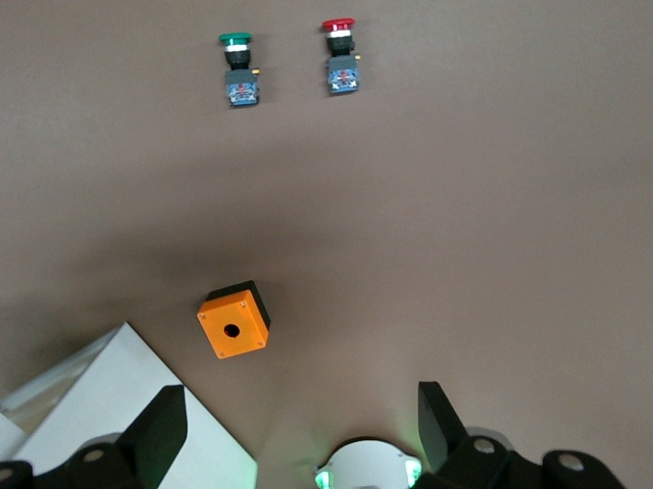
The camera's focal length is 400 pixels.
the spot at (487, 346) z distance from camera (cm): 62.8
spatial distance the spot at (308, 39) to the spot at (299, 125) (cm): 10.0
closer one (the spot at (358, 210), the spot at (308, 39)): spot at (308, 39)
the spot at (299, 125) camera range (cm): 50.2
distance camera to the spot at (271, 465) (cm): 72.2
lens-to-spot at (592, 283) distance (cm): 58.8
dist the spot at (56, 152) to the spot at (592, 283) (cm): 77.6
